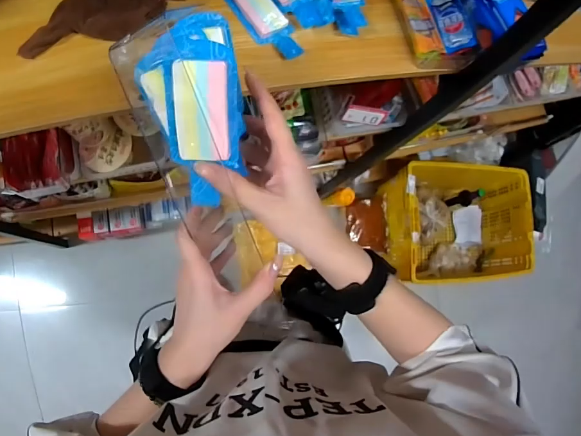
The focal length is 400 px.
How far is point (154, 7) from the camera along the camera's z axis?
392 millimetres

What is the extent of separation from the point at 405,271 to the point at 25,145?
1.14 metres

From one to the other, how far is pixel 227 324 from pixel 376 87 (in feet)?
1.41

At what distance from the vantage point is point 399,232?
1.30 m

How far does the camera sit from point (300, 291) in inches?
14.45

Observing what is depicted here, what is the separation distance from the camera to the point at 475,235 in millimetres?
1550

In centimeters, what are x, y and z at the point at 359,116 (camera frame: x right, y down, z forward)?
(10.9, -15.2, 58.8)

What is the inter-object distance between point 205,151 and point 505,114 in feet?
3.46

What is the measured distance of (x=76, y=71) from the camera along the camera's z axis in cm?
37.8

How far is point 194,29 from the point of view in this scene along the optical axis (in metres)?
0.30

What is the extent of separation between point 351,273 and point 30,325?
1244mm

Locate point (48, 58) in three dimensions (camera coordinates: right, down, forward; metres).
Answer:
(-0.280, -0.184, 0.371)

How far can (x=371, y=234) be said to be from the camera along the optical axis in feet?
4.56

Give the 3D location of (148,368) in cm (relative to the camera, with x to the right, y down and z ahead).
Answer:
(-12.2, 14.0, 32.4)

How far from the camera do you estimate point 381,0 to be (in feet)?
1.59

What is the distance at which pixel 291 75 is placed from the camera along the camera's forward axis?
0.44 meters
